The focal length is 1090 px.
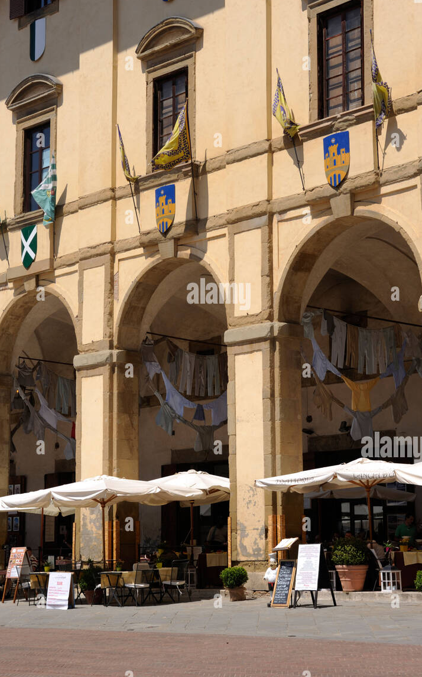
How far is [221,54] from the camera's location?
23.5m

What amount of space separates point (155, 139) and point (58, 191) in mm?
3465

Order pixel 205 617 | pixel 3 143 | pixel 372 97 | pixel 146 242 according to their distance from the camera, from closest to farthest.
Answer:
pixel 205 617 < pixel 372 97 < pixel 146 242 < pixel 3 143

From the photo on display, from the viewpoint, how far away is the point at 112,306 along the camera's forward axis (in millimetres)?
25165

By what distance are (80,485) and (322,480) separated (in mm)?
4981

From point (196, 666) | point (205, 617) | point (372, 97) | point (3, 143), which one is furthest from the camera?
point (3, 143)

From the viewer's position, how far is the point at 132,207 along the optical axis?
24892mm

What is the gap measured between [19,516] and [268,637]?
72.5ft

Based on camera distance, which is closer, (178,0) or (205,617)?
(205,617)

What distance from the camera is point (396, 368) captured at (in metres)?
23.9

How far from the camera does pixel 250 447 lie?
70.8 feet

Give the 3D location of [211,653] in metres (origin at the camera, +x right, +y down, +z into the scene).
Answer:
(0.00, 3.35, 11.67)

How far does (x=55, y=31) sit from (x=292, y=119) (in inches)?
354

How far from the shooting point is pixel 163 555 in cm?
2410

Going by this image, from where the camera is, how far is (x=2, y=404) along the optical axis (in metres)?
28.4

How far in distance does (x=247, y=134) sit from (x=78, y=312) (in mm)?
6346

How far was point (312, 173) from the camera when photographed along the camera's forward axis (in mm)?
21346

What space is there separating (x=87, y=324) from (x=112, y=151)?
4.09 metres

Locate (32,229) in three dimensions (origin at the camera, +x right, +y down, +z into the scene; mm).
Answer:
(-4467, -2734, 27338)

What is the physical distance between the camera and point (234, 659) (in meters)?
10.9

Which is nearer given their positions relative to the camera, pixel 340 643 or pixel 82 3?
pixel 340 643

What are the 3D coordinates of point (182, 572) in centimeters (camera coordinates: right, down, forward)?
(-55, 457, 2140)
